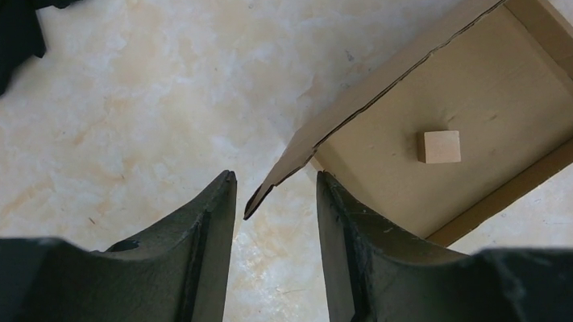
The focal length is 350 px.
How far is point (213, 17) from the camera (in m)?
0.32
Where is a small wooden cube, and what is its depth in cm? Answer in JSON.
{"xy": [439, 143], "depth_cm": 25.9}
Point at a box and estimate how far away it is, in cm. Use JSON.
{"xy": [501, 79], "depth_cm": 27.4}
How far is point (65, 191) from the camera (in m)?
0.34
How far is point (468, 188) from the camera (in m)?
0.28
